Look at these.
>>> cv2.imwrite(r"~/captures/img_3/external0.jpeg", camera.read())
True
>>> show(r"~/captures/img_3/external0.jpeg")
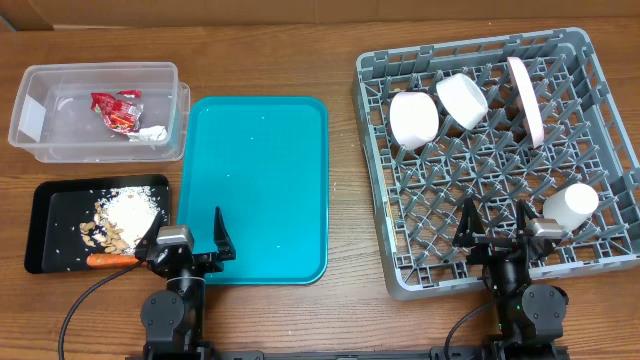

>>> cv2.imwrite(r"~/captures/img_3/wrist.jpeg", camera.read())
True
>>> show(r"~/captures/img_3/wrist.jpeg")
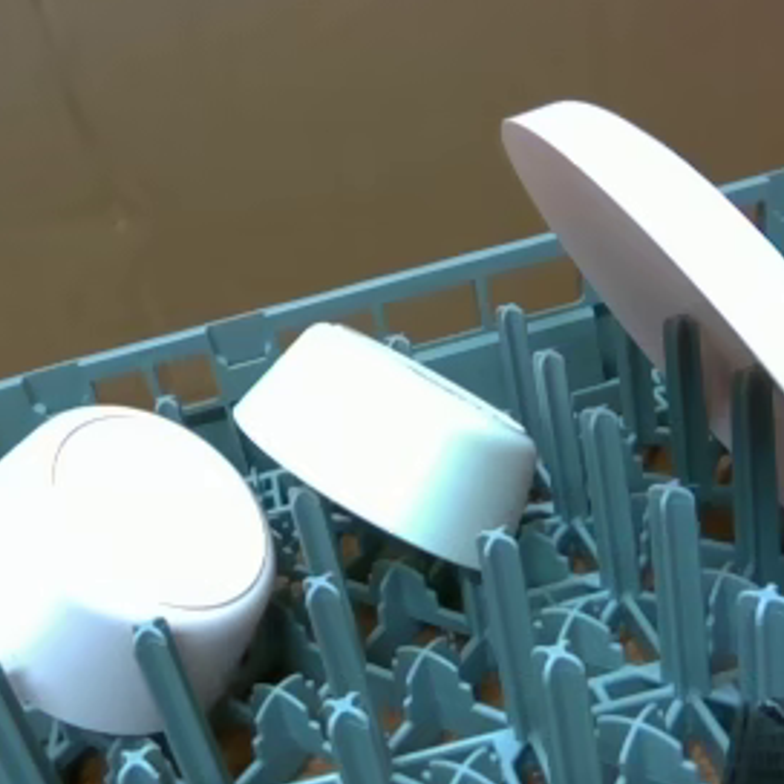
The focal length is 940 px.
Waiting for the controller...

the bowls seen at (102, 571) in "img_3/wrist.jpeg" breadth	0.109m.
